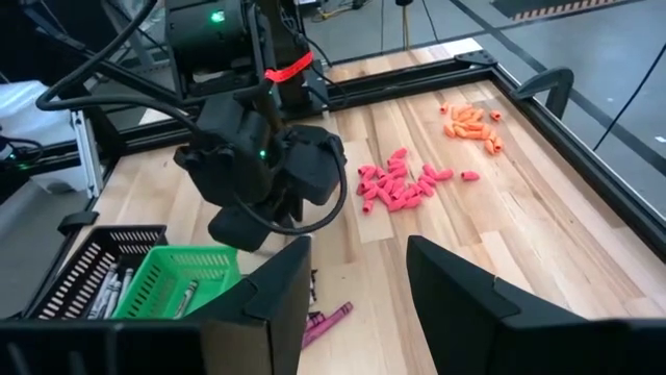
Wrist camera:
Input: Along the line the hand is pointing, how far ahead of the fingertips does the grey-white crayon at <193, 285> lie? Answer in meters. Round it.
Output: about 0.24 meters
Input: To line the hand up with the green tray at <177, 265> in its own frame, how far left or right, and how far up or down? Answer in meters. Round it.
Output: 0.19 meters left, 0.17 meters down
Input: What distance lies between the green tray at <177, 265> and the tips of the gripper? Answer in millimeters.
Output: about 359 millimeters
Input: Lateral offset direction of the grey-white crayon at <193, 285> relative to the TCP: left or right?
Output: left
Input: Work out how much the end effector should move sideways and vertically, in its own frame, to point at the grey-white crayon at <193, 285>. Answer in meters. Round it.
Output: 0.18 meters left, 0.19 meters down
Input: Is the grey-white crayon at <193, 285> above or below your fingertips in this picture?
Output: below
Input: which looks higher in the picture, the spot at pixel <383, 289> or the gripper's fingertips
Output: the gripper's fingertips
